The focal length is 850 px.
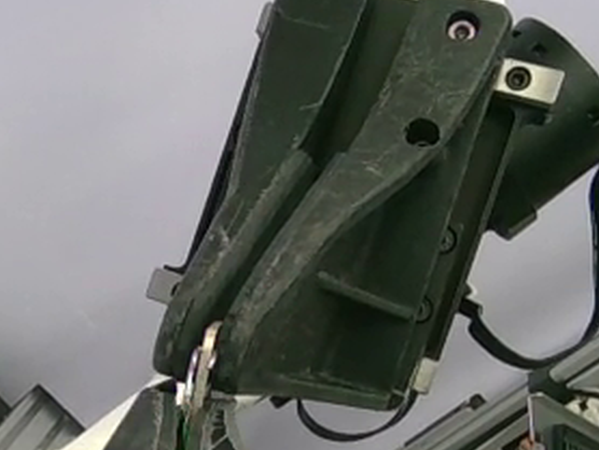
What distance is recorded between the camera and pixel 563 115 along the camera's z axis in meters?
0.282

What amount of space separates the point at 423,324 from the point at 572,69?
11.5cm

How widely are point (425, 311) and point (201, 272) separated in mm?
74

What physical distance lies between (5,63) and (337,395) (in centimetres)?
62.8

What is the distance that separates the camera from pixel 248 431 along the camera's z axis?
31.57 inches

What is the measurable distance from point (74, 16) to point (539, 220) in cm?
41.7

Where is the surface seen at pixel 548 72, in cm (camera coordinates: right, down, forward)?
(6.0, -3.7, 21.9)

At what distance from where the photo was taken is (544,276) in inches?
28.25

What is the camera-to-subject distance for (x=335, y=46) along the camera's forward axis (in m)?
0.203

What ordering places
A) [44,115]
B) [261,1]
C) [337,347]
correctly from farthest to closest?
[44,115] > [261,1] > [337,347]

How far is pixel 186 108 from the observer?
724 millimetres

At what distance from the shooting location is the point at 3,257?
0.786 meters

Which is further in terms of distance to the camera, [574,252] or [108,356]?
[108,356]

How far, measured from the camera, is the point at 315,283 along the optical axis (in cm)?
18.2

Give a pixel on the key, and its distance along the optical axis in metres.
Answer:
(205, 367), 0.137 metres

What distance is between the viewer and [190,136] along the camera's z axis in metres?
0.732

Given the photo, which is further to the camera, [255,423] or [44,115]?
[255,423]

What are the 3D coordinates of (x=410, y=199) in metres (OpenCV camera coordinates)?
(0.026, -0.006, 0.204)
